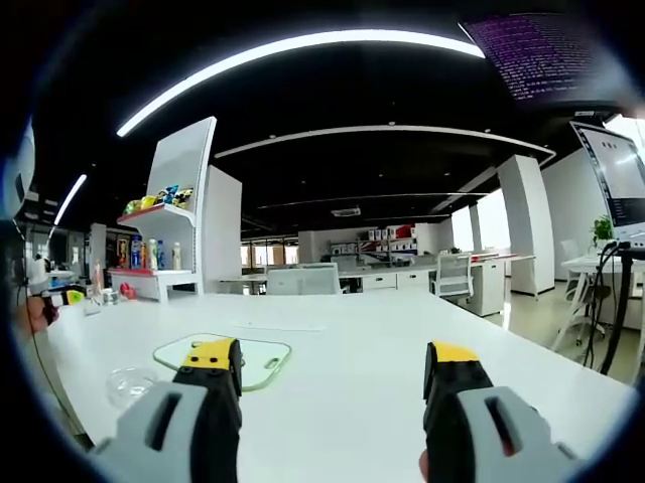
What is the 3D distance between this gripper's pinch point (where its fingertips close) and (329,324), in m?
0.509

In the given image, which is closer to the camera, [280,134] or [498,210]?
[280,134]

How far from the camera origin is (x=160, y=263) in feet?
3.610

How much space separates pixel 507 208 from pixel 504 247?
99.6 centimetres

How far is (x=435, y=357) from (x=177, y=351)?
48.7 centimetres

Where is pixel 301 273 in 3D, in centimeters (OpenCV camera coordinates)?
(-20.7, 19.0, 128.2)

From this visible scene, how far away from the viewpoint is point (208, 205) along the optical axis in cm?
270.5

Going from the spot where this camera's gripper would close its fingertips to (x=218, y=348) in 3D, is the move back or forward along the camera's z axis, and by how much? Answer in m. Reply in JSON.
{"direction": "back", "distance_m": 0.043}

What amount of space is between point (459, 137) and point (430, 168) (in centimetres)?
114.3

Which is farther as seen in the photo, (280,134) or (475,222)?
(475,222)

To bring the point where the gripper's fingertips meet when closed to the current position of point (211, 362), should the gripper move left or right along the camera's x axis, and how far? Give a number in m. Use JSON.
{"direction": "left", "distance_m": 0.068}

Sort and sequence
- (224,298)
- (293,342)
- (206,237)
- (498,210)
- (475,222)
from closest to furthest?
(293,342), (224,298), (206,237), (498,210), (475,222)

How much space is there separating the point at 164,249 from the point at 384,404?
1.572 meters

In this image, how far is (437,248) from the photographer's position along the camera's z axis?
17.011 ft

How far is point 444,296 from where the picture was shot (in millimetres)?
2307

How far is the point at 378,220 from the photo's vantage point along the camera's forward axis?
5280mm

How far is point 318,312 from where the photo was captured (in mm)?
766

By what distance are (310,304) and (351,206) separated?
4547 millimetres

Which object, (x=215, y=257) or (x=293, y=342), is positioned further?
(x=215, y=257)

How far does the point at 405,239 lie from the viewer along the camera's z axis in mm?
5230

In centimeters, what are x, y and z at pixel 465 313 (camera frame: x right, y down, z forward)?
(39.3, 21.7, 53.4)

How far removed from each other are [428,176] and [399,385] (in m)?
4.764

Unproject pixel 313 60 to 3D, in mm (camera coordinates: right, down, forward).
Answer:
(-227, -1894, 1602)

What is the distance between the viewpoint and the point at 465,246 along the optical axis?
505.2 centimetres

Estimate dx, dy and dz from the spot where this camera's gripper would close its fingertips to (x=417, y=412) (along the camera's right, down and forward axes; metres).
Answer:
(0.087, 0.150, 0.053)

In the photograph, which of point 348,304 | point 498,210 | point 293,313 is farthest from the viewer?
point 498,210

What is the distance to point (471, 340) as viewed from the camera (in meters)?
0.346
